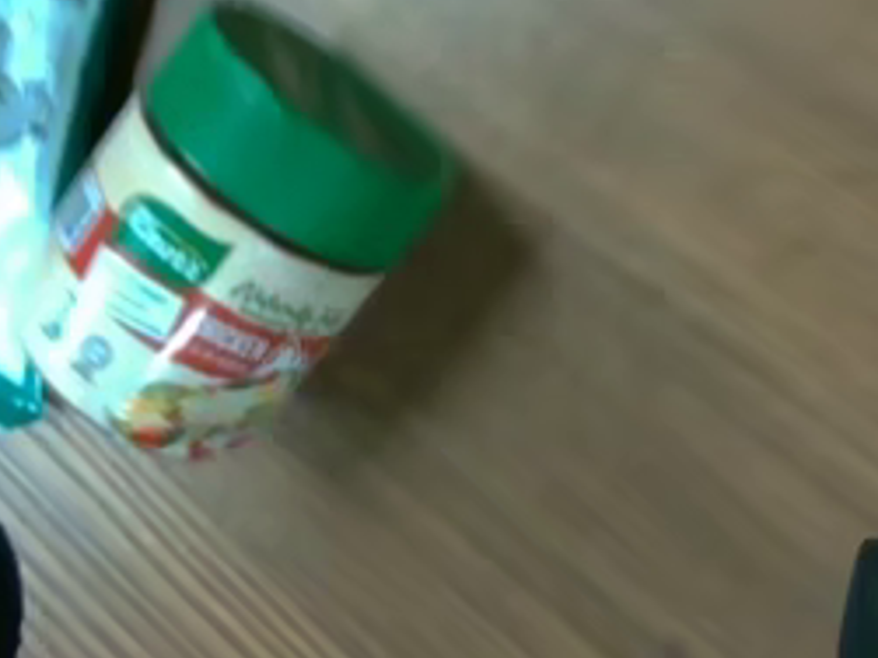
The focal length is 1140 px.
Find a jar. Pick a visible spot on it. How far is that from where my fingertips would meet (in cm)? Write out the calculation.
Where the fingertips would meet: pixel (427, 596), depth ~ 9.5 cm
Jar: pixel (257, 194), depth ~ 22.0 cm
Ahead = object depth - fingertip depth = 22.0 - 9.5 = 12.5 cm
Right of the fingertips ~ -3.3 cm
Down from the fingertips ~ -3.2 cm
Straight-line distance = sqrt(ahead**2 + right**2 + down**2) = sqrt(12.5**2 + (-3.3)**2 + (-3.2)**2) = 13.3 cm
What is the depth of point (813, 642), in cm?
25.0
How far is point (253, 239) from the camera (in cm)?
22.1
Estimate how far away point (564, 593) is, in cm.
26.9
